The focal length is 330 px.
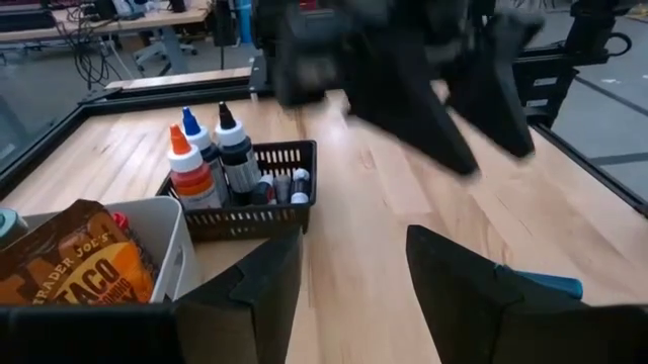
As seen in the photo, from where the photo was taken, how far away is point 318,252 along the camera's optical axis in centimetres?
31.5

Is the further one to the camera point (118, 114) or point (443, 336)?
point (118, 114)

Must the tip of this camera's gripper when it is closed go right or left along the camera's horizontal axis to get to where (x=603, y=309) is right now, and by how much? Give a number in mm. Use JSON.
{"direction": "right", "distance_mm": 24}

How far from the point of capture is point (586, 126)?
77.63 inches

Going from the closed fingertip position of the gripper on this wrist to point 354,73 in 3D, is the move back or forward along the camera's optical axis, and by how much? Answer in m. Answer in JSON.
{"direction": "forward", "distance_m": 0.067}

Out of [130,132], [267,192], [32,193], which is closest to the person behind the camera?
[267,192]

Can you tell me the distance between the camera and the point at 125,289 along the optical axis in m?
0.22

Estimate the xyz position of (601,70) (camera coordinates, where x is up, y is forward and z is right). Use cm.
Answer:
(90.9, 256.8, 218.0)

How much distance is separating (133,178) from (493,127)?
0.43m

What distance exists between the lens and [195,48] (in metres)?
3.64

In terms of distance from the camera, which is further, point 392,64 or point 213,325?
point 392,64

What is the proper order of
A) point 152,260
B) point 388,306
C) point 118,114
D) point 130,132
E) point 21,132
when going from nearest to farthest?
point 388,306, point 152,260, point 130,132, point 118,114, point 21,132

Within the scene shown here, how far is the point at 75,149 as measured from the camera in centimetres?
50.5

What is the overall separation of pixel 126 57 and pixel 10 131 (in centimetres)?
146.4

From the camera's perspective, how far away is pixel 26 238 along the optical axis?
0.566 feet

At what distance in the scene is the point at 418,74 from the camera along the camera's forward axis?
0.17 m

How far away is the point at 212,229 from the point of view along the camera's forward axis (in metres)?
0.31

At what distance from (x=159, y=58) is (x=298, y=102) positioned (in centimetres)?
398.5

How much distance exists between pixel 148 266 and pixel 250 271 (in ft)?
0.69

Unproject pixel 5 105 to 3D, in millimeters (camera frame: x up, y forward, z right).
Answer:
(541, 2217, -2191)

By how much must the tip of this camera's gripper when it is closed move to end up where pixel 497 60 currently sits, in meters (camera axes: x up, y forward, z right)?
(0.094, 0.085, 0.092)

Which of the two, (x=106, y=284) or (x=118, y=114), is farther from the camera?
(x=118, y=114)

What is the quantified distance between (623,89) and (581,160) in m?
2.68

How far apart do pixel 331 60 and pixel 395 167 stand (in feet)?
0.85

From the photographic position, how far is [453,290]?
7.6 cm

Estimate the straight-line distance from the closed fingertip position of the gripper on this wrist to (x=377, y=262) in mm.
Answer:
202

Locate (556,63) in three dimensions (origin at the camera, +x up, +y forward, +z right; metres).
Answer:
(0.235, 0.625, 0.442)
